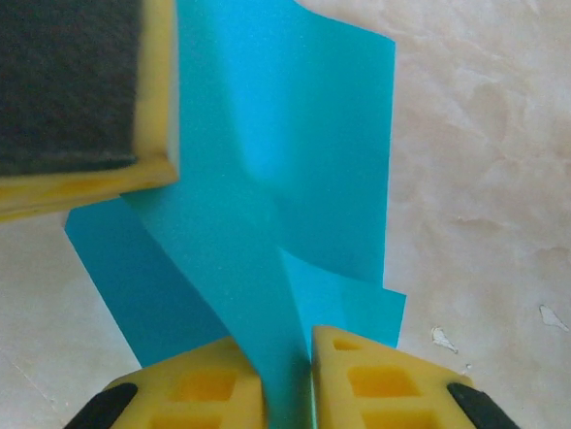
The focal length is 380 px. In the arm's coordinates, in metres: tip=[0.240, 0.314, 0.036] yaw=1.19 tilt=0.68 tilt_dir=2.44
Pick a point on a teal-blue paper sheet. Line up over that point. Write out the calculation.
Teal-blue paper sheet: at (303, 106)
Where the gripper would land: (294, 344)
Gap right in the image: about 0.010 m
Gap up in the image: about 0.074 m
Image right, in the arm's axes = (cos(yaw), sin(yaw)) = (cos(1.19), sin(1.19)) = (0.372, 0.928)
Image up, in the arm's axes = (-sin(yaw), cos(yaw)) = (-0.928, 0.372)
Move = gap right * image right + gap up * image up = 0.010 * (0.372, 0.928) + 0.074 * (-0.928, 0.372) = (-0.065, 0.037) m
Goal = tip + move = (0.240, 0.314) + (-0.065, 0.037) = (0.175, 0.351) m
Length of the move = sqrt((-0.065)^2 + 0.037^2) = 0.075 m
Lined up before moving (within 0.02 m)? 0.075 >= 0.02, so no
